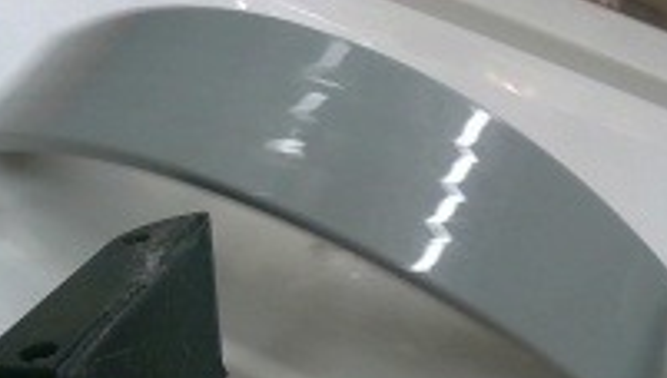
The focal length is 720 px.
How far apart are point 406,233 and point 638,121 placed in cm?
9.5

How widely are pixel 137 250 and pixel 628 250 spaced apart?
0.066 m

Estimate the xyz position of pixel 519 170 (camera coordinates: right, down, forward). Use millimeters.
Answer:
(25, -2, 93)

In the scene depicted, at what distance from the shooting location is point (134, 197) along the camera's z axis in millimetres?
135

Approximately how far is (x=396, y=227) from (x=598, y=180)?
79 millimetres

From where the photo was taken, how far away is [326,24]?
0.166 meters

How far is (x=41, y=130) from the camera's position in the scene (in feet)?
0.338

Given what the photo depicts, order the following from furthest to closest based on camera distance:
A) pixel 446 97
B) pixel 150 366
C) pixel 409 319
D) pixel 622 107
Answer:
pixel 622 107, pixel 409 319, pixel 446 97, pixel 150 366

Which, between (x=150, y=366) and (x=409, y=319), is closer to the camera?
(x=150, y=366)

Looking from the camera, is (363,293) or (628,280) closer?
(628,280)

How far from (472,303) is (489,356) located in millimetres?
43

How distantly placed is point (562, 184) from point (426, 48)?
0.077 metres

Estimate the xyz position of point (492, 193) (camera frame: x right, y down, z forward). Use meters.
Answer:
(0.020, 0.001, 0.091)

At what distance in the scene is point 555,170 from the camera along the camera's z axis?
96 millimetres

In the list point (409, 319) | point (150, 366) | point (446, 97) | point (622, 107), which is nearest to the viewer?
point (150, 366)

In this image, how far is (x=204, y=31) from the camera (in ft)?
0.337

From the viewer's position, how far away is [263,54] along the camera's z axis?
9.7cm

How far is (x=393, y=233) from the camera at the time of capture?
0.084 m

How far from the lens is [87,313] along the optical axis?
0.230 ft

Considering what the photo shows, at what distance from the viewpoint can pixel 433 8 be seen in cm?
16.8

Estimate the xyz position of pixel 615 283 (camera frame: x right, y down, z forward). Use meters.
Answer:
(0.040, 0.013, 0.097)

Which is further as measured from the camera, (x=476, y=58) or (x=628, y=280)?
(x=476, y=58)
